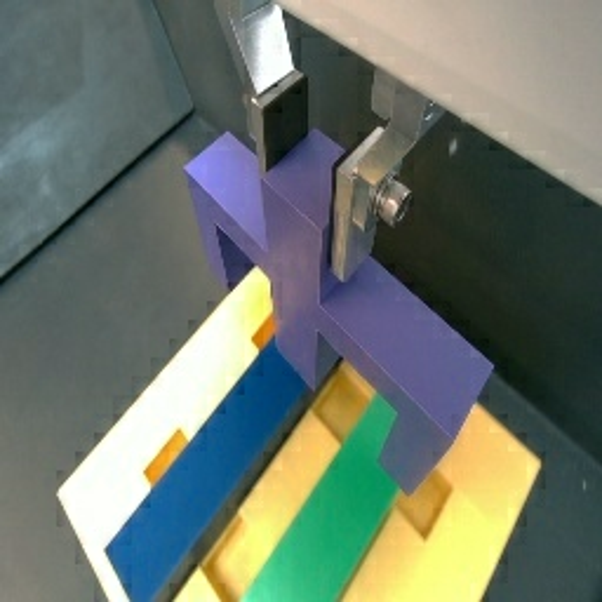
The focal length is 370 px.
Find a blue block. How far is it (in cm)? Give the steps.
Pixel: (161, 542)
Opposite edges: (182, 455), (234, 496)
Apparent size = sqrt((234 - 182)^2 + (496 - 455)^2) = 66 px
Physical size ≈ 3.8 cm
Distance from the camera = focal length * physical size / apparent size = 370 * 3.8 / 66 = 21.3 cm
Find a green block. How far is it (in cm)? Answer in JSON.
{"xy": [323, 549], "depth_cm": 20.1}
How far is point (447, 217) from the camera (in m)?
0.276
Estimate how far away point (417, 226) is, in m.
0.302
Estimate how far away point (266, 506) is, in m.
0.236
